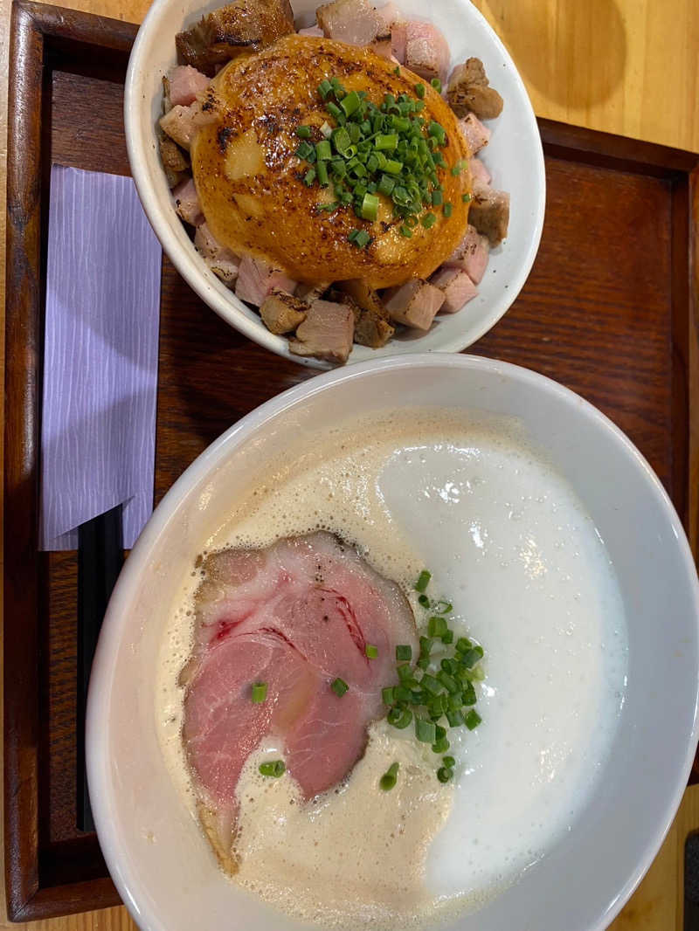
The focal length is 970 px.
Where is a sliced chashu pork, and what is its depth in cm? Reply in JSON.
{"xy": [296, 661], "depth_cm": 31.5}
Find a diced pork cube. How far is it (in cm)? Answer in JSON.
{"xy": [325, 333], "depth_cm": 29.9}
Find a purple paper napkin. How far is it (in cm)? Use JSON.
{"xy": [98, 357], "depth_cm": 32.9}
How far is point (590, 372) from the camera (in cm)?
38.7
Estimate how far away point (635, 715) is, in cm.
33.2
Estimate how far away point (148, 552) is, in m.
0.254
